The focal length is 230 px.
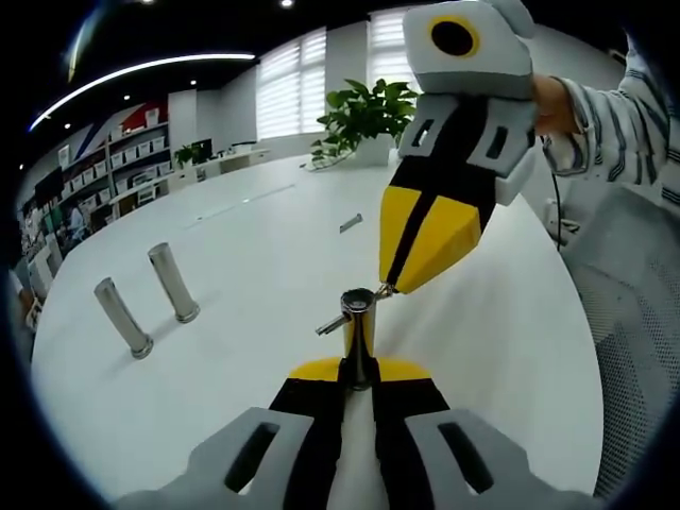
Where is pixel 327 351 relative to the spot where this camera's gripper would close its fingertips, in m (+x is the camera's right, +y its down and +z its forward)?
(-0.020, -0.001, 0.017)

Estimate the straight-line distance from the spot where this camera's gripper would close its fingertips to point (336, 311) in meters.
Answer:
0.054

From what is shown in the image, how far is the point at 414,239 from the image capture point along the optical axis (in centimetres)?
10.0

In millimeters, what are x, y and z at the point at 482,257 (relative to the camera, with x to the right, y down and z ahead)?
(148, -2, 229)

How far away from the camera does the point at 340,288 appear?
18.7 centimetres

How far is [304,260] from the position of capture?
0.223 m

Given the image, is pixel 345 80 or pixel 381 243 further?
pixel 345 80

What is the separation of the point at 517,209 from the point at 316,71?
3357 mm

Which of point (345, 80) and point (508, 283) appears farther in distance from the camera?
point (345, 80)

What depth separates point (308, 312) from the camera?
0.162m

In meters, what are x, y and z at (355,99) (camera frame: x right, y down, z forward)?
(0.004, -0.596, 0.684)

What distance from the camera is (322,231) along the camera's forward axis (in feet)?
0.929

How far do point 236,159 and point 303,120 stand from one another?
1.188m

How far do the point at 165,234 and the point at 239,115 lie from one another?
4.779 meters

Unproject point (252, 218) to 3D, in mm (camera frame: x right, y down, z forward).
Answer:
(-164, -66, 332)

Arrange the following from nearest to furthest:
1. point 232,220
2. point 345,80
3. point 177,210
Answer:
1. point 232,220
2. point 177,210
3. point 345,80

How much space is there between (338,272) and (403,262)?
0.114 metres

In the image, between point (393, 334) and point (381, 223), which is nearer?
point (381, 223)

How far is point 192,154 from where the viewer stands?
224.8 cm

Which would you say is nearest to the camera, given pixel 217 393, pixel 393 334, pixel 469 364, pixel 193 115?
pixel 217 393

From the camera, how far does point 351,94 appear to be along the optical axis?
2.169 ft

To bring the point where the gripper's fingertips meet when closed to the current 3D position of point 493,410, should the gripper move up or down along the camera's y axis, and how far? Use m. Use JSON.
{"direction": "down", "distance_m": 0.027}

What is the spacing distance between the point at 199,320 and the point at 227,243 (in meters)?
0.138

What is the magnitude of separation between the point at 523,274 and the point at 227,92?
5775 millimetres

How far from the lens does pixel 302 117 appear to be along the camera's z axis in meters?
2.846

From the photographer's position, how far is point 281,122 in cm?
308.5

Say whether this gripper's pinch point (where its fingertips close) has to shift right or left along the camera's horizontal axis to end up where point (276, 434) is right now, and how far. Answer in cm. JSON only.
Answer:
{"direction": "left", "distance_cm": 2.7}
